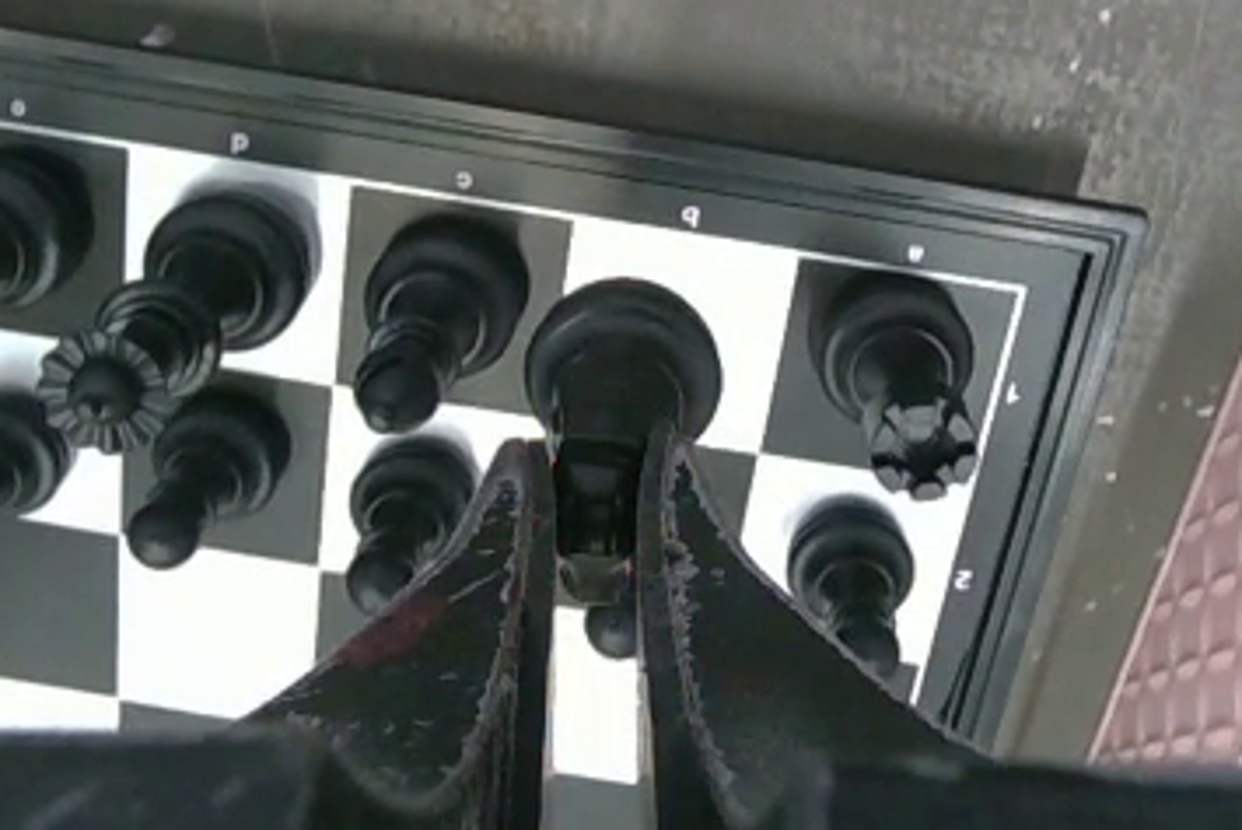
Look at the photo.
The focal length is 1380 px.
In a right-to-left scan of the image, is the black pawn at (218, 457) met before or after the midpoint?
after
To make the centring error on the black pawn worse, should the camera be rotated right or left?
right
